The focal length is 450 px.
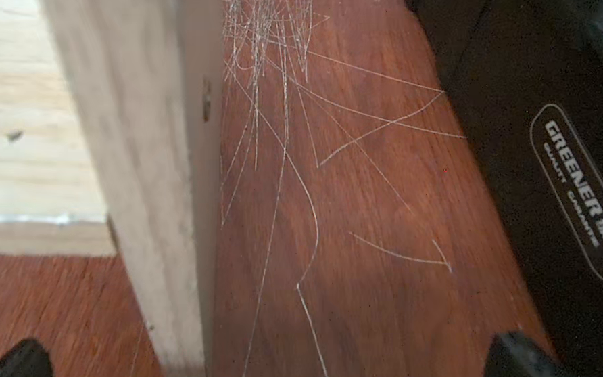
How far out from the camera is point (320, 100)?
23.9 cm

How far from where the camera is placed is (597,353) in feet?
0.541

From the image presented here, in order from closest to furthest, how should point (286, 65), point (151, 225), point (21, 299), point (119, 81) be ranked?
point (119, 81)
point (151, 225)
point (21, 299)
point (286, 65)

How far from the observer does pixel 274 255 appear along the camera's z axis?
0.635ft

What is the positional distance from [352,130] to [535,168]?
0.084 meters

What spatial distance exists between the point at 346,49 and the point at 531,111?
115mm

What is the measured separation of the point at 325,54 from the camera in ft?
0.848

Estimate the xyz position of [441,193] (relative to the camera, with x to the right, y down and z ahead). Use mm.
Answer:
(65, 1, 220)

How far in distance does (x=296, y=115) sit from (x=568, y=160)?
0.394 feet

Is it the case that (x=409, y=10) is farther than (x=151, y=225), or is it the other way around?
(x=409, y=10)

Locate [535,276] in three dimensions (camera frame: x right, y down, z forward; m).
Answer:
(0.093, 0.031, 0.196)

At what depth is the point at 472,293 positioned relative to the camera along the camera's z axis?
7.77 inches

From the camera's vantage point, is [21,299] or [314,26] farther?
[314,26]

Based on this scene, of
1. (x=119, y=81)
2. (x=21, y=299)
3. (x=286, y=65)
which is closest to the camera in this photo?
(x=119, y=81)

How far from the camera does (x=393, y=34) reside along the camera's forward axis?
27.7 centimetres

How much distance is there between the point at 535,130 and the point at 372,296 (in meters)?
0.088

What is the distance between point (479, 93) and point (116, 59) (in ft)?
0.673

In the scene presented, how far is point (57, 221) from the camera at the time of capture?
0.248 feet

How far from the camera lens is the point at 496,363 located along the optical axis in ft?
0.323

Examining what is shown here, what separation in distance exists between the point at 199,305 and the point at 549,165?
0.462ft

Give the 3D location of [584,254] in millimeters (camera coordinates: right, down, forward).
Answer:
(94, 19, 164)

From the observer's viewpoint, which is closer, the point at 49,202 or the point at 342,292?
the point at 49,202

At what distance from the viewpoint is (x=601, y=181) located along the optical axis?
0.495 feet
